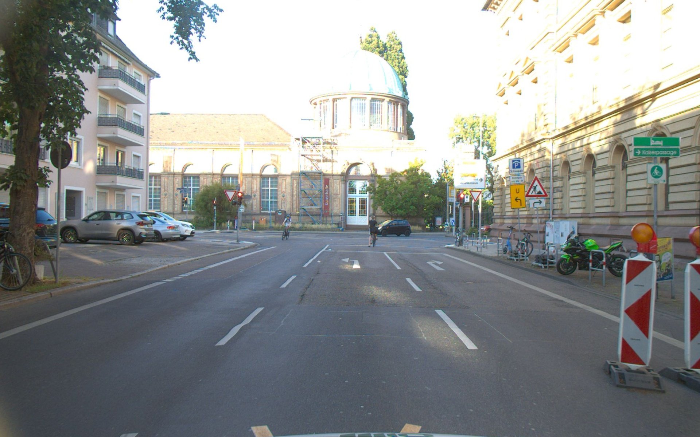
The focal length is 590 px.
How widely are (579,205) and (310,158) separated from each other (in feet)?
158

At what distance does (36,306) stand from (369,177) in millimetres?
61563

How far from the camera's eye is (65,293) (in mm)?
12273

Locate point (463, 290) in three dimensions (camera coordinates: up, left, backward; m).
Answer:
(-1.64, -2.43, -13.30)

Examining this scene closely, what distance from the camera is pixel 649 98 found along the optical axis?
20.5 meters

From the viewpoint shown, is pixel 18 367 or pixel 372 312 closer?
pixel 18 367

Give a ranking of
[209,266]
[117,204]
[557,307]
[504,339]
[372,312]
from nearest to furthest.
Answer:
[504,339] → [372,312] → [557,307] → [209,266] → [117,204]

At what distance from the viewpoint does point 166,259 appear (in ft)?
73.5

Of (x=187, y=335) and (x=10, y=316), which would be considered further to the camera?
(x=10, y=316)

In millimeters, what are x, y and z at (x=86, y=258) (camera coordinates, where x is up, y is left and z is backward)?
(-1493, 9751, -21322)

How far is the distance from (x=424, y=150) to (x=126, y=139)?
140 feet

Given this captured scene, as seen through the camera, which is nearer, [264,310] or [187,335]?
[187,335]

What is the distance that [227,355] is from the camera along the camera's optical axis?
6696mm

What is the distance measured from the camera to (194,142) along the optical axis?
74512 mm

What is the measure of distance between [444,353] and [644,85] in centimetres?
1801

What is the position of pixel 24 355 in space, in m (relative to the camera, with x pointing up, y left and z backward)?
(-1.58, 3.89, -6.92)

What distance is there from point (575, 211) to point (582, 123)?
13.3ft

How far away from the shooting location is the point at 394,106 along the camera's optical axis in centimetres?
7674

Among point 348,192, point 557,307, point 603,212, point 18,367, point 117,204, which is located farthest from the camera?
point 348,192

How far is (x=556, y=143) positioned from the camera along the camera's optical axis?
30.4m

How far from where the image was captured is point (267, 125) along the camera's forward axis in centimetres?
7798

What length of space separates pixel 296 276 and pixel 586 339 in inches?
370

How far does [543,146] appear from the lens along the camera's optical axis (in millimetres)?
31392
